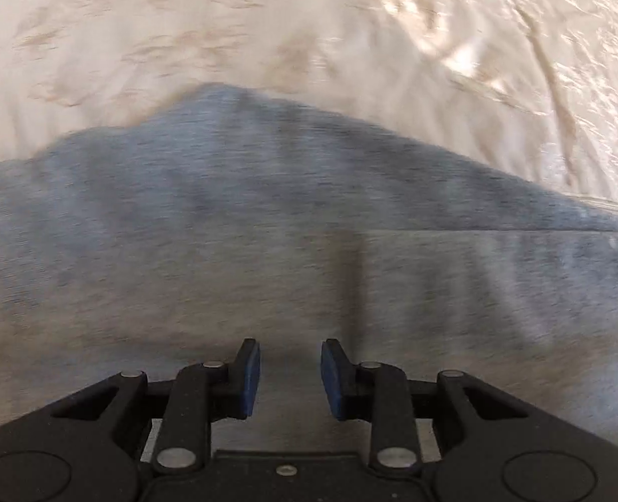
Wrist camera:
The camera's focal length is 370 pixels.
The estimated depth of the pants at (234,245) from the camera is 179 millimetres.
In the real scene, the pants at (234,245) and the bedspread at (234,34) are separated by 170 millimetres, point to point.
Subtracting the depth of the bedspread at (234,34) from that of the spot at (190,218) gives -56 millimetres.
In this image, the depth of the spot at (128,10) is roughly 255 millimetres.
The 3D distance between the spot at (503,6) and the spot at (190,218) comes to 341 millimetres.
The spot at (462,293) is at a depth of 173 millimetres.
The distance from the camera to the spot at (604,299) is 172 millimetres.
